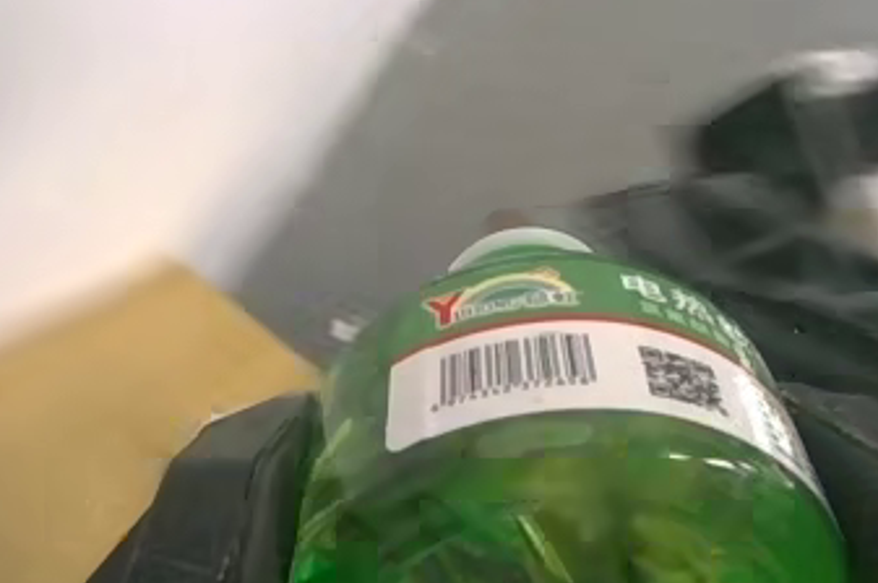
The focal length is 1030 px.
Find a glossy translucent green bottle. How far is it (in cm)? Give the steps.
Location: (566, 553)
Opposite edges: (305, 482), (845, 572)
Size in pixels = √((845 − 305)² + (572 − 482)²) = 547 px
True size ≈ 4.2 cm
Depth = focal length × true size ÷ size in pixels = 1030 × 4.2 ÷ 547 = 7.9 cm
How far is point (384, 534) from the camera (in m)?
0.08
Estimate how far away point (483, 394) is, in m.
0.08
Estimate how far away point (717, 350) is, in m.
0.08
